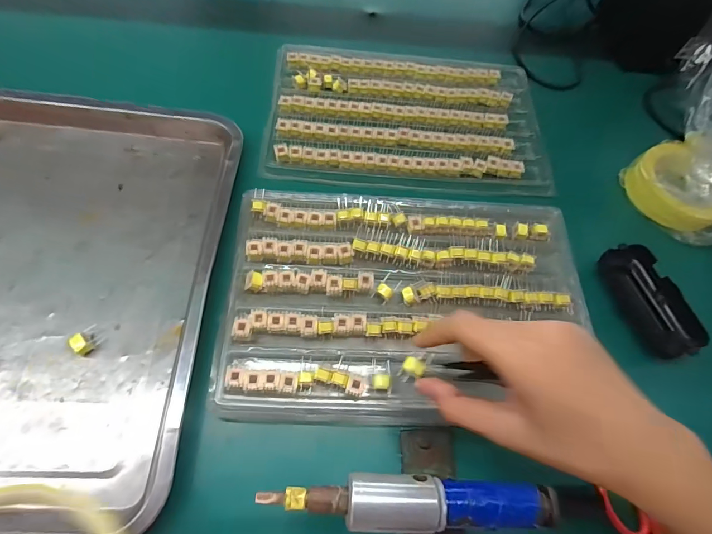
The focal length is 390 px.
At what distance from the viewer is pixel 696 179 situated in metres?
0.412

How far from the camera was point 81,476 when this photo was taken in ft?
0.901

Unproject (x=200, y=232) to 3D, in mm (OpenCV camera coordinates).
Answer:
(-151, -34, 374)

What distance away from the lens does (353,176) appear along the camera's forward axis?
0.418 meters

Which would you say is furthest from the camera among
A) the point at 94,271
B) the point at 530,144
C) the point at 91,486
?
the point at 530,144

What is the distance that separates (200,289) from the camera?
321 millimetres

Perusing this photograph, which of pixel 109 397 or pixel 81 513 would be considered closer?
pixel 81 513

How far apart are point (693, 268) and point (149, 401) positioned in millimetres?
561

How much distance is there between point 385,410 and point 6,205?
395 millimetres

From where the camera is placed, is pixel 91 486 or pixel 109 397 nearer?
pixel 91 486

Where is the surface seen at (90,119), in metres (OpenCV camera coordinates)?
(-0.279, -0.154, 0.404)

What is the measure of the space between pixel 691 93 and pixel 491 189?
300 mm

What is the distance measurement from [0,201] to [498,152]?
0.511 m

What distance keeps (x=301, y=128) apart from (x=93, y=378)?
0.308m

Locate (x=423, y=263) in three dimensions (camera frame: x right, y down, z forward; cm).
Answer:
(6.3, -0.3, 35.7)

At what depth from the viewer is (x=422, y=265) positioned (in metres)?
0.357

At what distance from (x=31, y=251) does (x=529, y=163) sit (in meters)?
0.519

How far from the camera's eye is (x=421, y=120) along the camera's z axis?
453 millimetres

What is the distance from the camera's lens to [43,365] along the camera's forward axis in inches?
12.12

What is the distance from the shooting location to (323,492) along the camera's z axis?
0.607 feet

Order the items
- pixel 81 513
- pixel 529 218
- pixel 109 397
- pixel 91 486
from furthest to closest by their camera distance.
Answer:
pixel 529 218 > pixel 109 397 > pixel 91 486 > pixel 81 513

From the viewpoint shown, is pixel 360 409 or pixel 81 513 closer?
pixel 81 513

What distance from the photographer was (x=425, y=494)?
0.606ft
